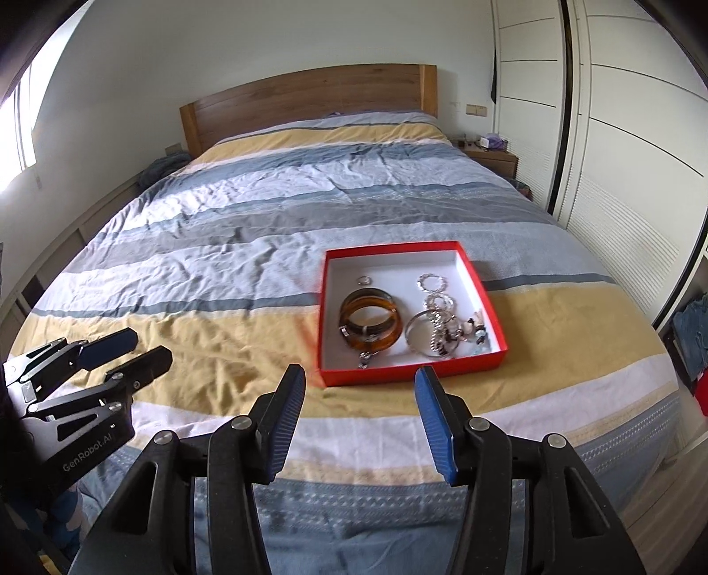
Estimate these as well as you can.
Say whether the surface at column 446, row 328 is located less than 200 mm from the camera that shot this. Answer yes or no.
no

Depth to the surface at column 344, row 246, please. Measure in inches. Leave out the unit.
18.4

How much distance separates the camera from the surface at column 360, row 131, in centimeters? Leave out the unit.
128.8

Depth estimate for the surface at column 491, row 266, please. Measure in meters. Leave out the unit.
0.401

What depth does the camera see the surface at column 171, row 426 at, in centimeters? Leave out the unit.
23.7

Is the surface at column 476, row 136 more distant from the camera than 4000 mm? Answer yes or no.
no

